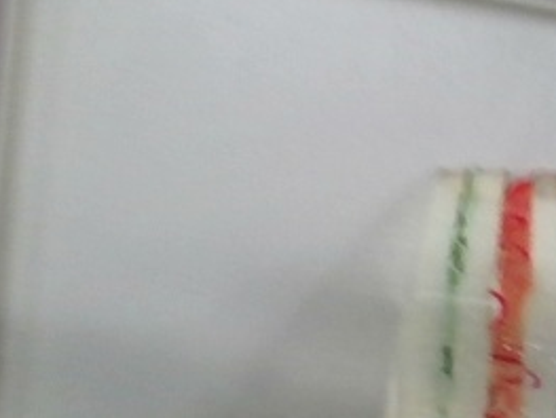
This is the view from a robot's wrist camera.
In terms of distance from the camera, by what margin does the spot at column 250, row 309 exceed the spot at column 480, row 311?
A) 5.6 cm
B) 2.5 cm
A
If I'm looking through this camera, how far away is the spot at column 544, row 174?
A) 9.9 cm
B) 20.5 cm
C) 14.3 cm
D) 29.4 cm
D
In this picture, how far from the camera is the spot at column 516, row 366?
A) 48.5 cm
B) 26.6 cm
B
Depth estimate for the spot at column 24, row 22, please.
A) 21.1 cm
B) 86.2 cm
C) 53.9 cm
D) 33.7 cm
D
How far away from the viewer does the spot at column 508, row 134 sit?
A) 50.4 cm
B) 17.4 cm
C) 10.2 cm
D) 29.6 cm
D
the camera and the spot at column 379, row 176 more than 50 cm apart?
A) Yes
B) No
B
